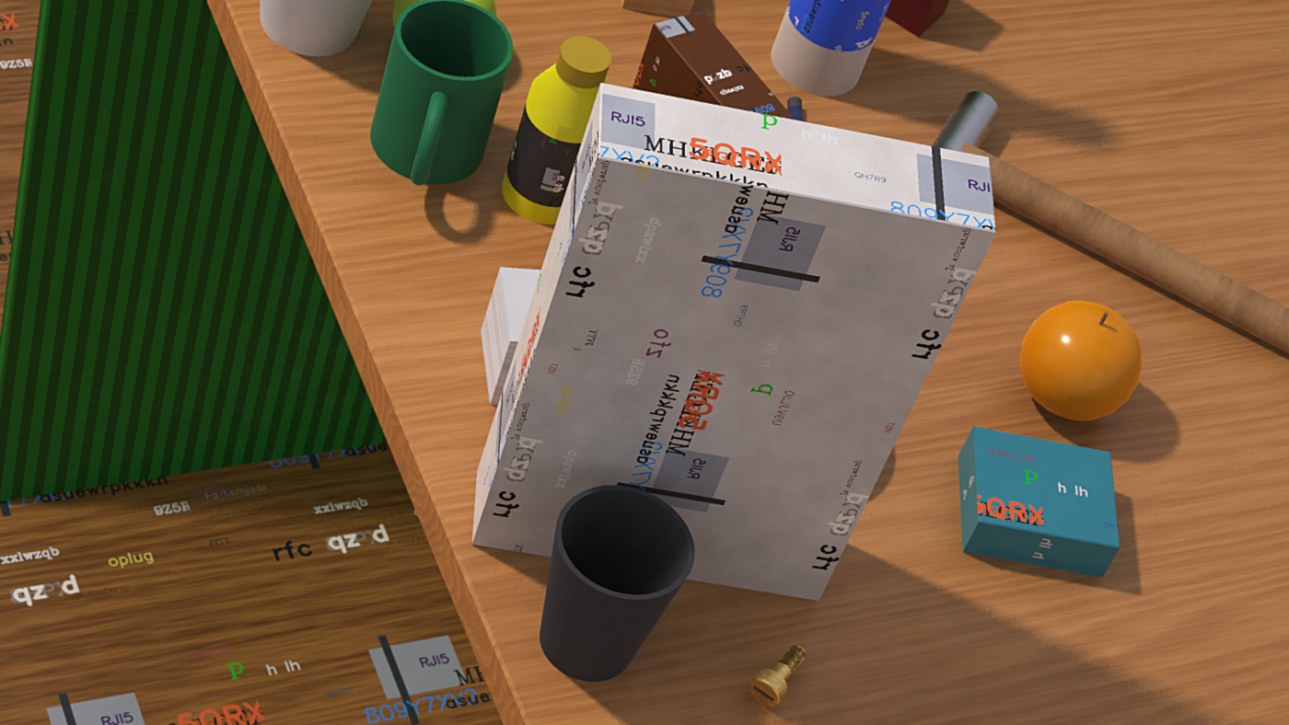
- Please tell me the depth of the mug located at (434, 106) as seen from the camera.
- Approx. 1.68 m
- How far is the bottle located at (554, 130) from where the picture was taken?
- Approx. 1.69 m
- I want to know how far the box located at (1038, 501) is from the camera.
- Approx. 1.65 m
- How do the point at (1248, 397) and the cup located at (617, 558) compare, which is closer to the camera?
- The cup located at (617, 558)
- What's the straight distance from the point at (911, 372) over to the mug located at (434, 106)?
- Approx. 0.37 m
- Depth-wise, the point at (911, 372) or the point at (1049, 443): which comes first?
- The point at (911, 372)
